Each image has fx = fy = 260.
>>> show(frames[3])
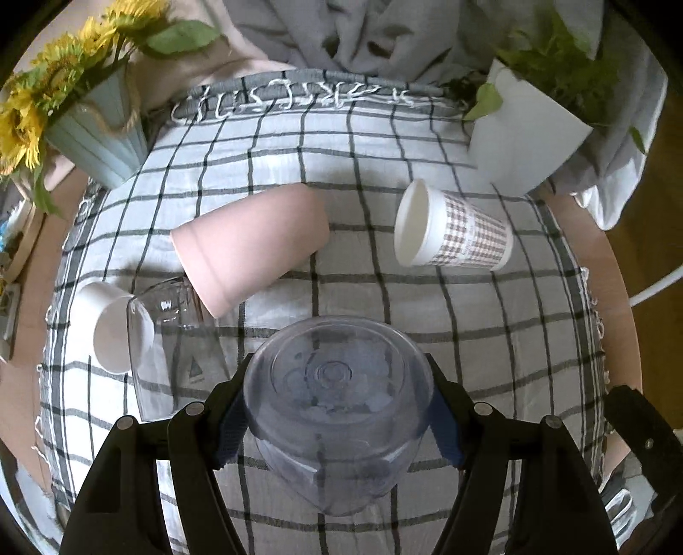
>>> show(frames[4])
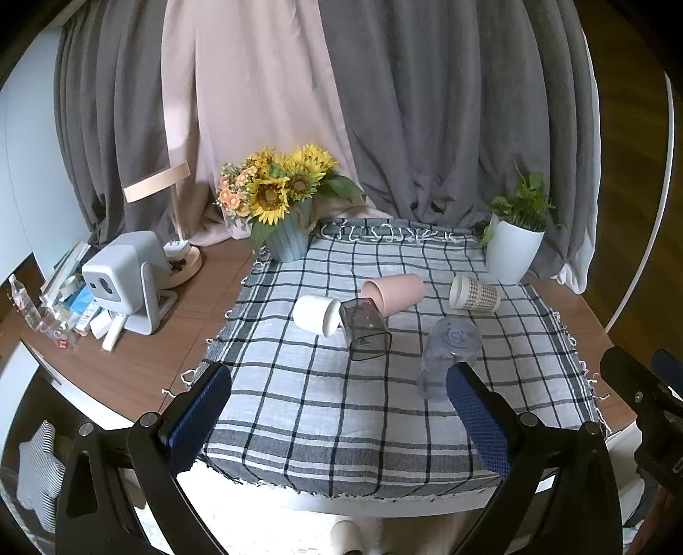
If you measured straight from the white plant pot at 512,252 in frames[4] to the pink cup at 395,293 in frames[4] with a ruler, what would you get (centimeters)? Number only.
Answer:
31.4
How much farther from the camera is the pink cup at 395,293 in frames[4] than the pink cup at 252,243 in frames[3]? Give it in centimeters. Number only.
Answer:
28.4
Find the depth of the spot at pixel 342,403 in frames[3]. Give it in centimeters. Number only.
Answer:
7.6
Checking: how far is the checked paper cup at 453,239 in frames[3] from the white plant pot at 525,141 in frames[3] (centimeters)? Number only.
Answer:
17.5
